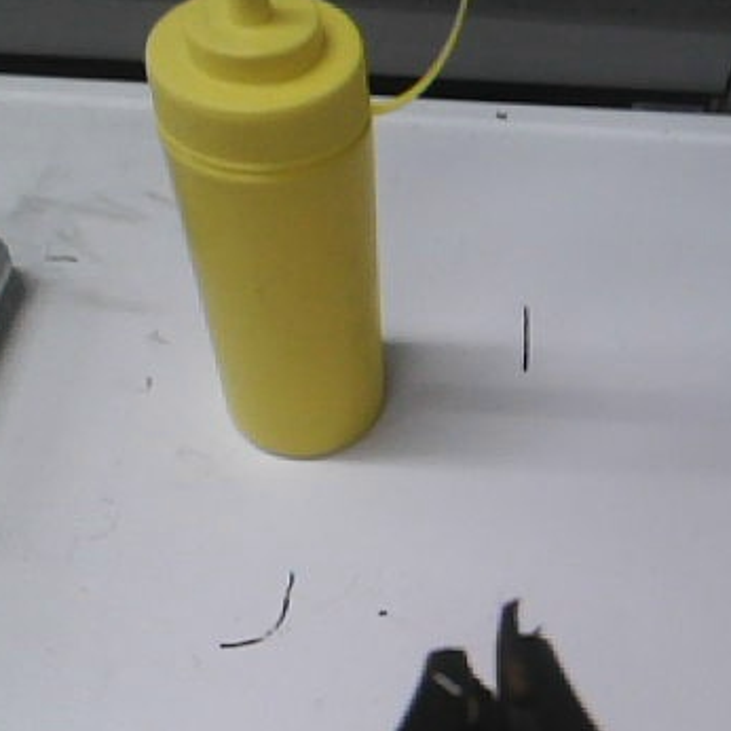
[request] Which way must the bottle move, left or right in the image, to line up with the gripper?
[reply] Right
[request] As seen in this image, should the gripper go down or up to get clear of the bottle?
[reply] Down
